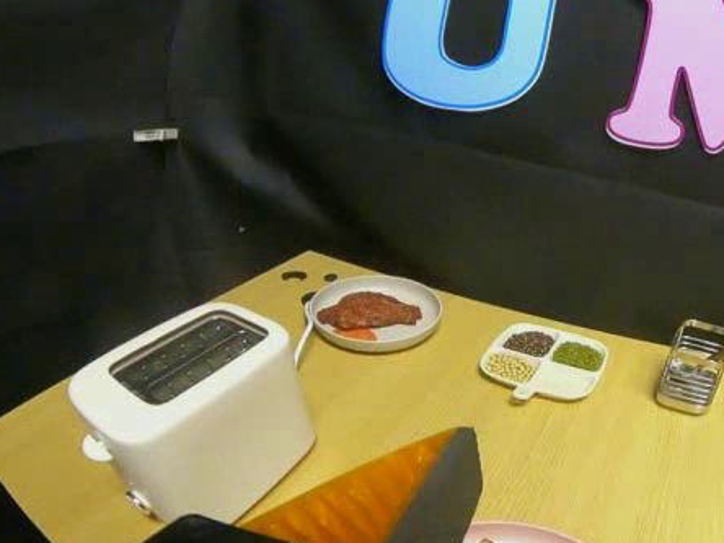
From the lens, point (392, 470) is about 132 millimetres away.
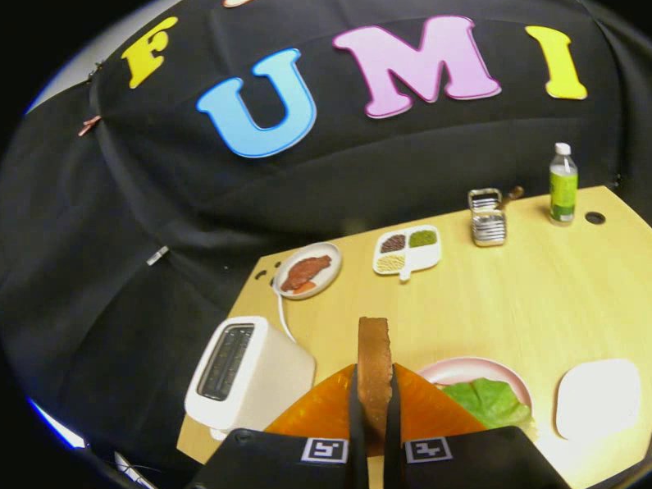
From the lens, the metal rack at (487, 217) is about 497 millimetres away.
